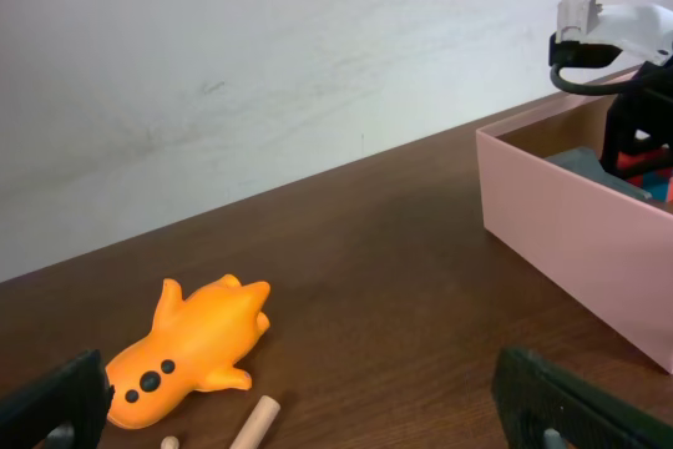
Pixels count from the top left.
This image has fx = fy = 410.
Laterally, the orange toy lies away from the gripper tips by 2.9 inches left.
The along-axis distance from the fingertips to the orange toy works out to 6.8 inches.
